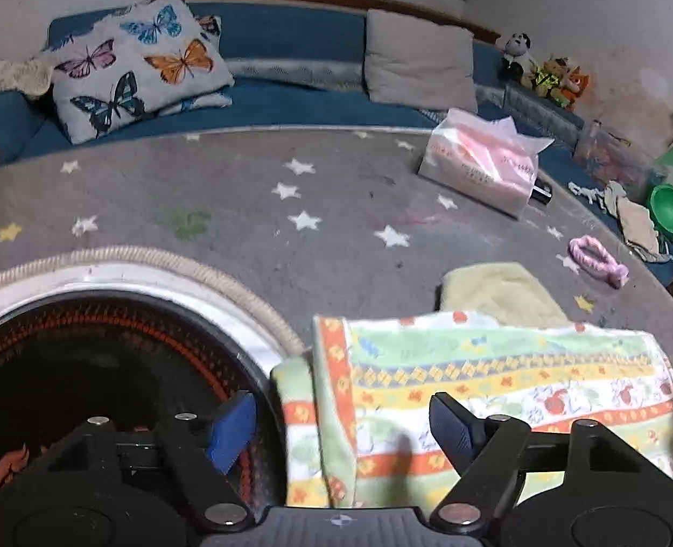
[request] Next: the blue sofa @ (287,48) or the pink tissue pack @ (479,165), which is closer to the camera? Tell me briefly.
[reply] the pink tissue pack
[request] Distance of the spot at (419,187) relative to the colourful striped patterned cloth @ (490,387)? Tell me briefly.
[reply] About 25.2 cm.
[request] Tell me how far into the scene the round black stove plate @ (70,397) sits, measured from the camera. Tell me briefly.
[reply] Roughly 17.1 cm.
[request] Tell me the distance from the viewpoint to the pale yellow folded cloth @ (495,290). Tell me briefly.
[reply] Roughly 27.1 cm from the viewpoint.
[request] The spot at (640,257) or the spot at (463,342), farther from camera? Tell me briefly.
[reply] The farther one is the spot at (640,257).
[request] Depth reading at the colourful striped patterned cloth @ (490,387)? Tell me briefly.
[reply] About 20.1 cm.
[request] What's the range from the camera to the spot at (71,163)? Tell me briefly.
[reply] Maybe 33.0 cm.
